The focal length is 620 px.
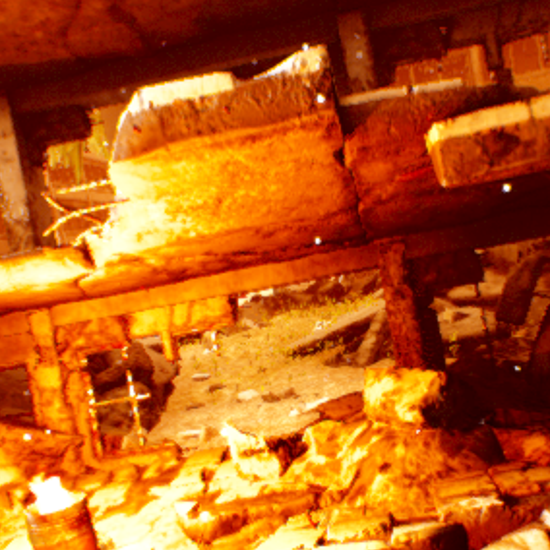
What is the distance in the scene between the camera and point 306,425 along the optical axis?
8.02 meters

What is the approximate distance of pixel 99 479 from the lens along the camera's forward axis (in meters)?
8.14

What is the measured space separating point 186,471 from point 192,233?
3180 millimetres

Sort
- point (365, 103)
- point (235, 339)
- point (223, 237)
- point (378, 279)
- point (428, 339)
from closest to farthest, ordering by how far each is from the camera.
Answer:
point (365, 103), point (223, 237), point (428, 339), point (235, 339), point (378, 279)

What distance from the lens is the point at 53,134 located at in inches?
371

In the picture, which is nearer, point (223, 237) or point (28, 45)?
point (223, 237)

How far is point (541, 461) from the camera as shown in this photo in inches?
212

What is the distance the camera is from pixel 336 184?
16.8 ft

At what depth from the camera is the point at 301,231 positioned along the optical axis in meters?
6.77

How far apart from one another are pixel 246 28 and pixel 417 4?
7.30 feet

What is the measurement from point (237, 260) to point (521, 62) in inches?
1534

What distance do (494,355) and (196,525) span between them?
5.45 metres

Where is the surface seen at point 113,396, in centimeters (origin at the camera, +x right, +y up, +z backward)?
(-296, -231, -1149)

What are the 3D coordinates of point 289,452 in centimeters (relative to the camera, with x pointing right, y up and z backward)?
(17, -202, -676)

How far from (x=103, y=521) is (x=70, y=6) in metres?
5.81

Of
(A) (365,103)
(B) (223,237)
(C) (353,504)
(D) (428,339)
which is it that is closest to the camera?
(A) (365,103)

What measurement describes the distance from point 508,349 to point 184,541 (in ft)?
19.1

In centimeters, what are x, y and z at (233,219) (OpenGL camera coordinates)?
(-34, 44, -560)

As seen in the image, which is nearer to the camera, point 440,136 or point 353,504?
point 440,136

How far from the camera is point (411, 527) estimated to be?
4.44 m

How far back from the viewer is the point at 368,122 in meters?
4.32

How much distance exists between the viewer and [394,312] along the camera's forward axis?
26.4ft

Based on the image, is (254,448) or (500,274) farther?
(500,274)
